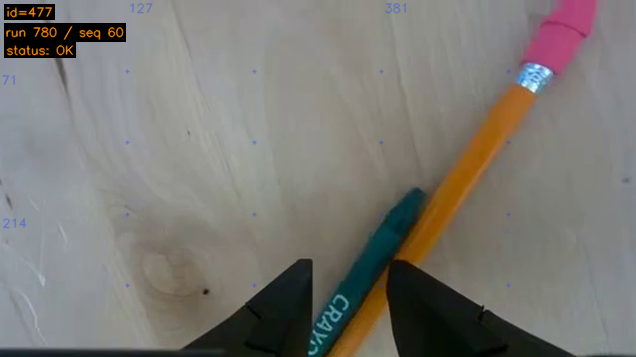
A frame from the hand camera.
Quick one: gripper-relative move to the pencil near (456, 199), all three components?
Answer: right 2.8 cm, then up 2.3 cm, then forward 0.4 cm
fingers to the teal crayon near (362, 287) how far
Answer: 0.4 cm
